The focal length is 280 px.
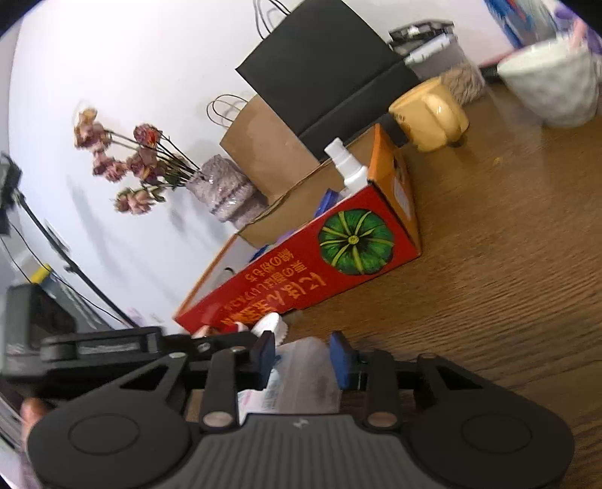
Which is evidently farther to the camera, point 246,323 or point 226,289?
point 246,323

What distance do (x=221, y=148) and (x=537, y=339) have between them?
77.4cm

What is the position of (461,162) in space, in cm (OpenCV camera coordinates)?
(17.0, -11.7, 24.9)

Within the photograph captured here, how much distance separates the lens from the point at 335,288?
0.795ft

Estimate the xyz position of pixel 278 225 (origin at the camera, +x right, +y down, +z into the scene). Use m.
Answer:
(-0.041, -0.080, 0.488)

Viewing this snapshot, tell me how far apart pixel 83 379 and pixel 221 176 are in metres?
0.623

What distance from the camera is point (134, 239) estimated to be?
3.682ft

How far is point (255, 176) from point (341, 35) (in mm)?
407

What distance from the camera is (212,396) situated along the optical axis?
6.5cm

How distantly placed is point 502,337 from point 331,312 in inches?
5.77

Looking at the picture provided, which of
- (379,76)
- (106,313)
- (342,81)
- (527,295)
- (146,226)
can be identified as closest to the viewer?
(527,295)

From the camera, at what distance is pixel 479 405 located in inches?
2.14

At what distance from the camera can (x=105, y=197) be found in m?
1.000

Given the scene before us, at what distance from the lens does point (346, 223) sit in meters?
0.196

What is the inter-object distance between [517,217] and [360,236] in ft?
0.384

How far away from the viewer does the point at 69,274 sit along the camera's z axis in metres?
1.876

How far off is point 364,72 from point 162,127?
619mm

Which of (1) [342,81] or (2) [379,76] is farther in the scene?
(1) [342,81]

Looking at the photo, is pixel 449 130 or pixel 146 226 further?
pixel 146 226

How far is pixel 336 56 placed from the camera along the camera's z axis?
370 millimetres

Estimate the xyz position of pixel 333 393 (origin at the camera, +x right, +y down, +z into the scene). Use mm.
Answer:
(18, 70, 150)

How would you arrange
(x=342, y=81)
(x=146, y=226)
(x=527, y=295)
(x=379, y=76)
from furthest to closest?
1. (x=146, y=226)
2. (x=342, y=81)
3. (x=379, y=76)
4. (x=527, y=295)

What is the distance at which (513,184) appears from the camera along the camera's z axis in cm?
16.6
